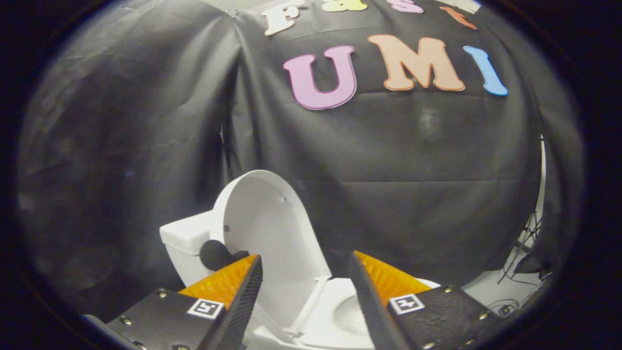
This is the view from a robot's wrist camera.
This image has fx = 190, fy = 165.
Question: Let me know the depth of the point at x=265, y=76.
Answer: 828 mm

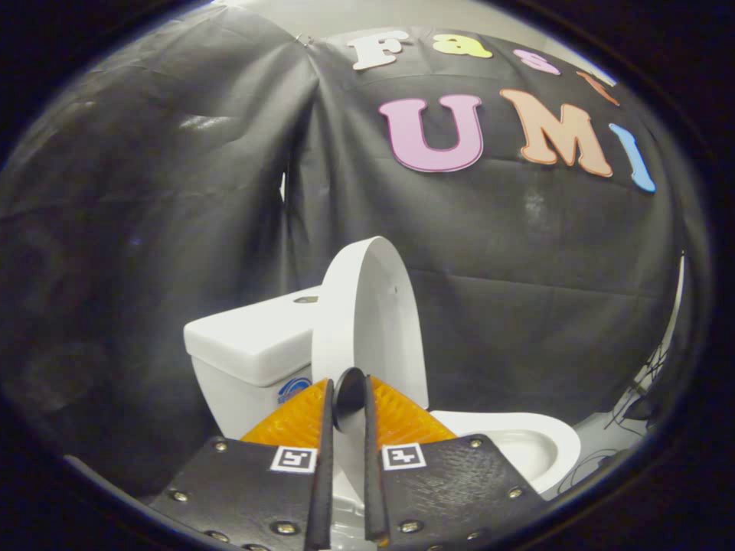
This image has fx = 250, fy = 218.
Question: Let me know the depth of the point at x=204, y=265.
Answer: 443 mm

